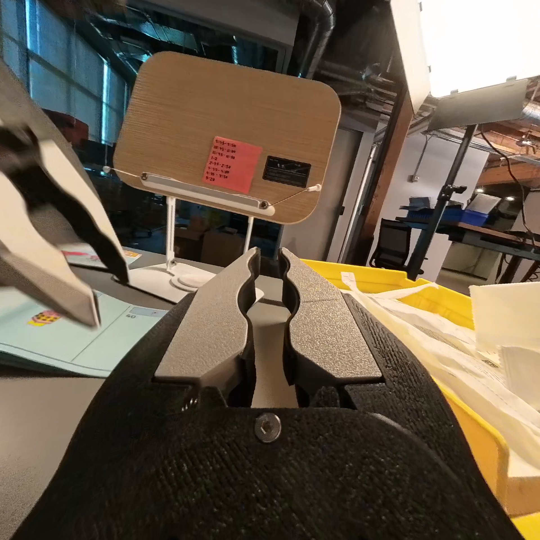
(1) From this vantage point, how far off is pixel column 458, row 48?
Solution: 48.2cm.
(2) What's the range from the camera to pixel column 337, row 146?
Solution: 380.4cm.
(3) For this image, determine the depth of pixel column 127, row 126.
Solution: 37.4cm.
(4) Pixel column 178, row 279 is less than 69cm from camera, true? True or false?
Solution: True.
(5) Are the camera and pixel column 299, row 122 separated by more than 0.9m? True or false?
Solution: False.
